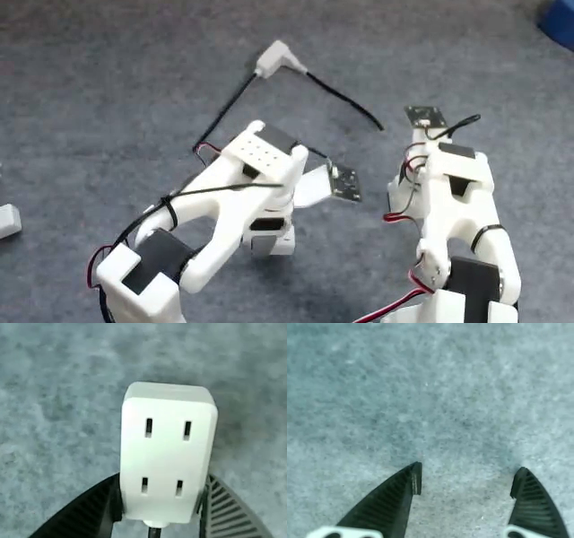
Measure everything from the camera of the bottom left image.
What's the depth of the white outlet block at 169,445 in this frame?
10.6 centimeters
How far is the point at 31,490 from where the picture was taken?
13.4 centimeters
The point at 129,381 — depth?
11.3 centimeters
